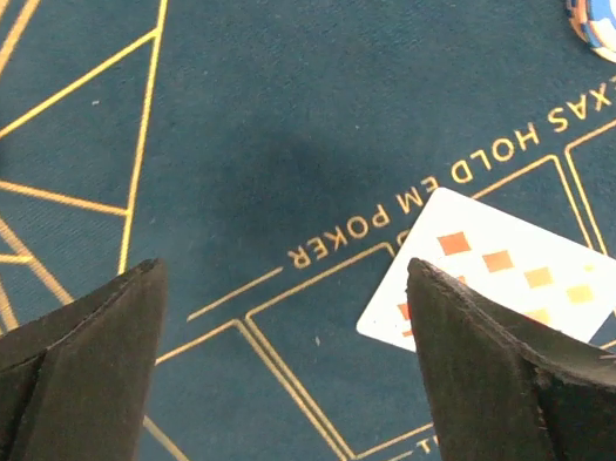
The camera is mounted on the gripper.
> Quick sanity check: is the foremost protruding card at (541, 275) closer than 200 millimeters to the end effector tips? Reply YES or NO.
YES.
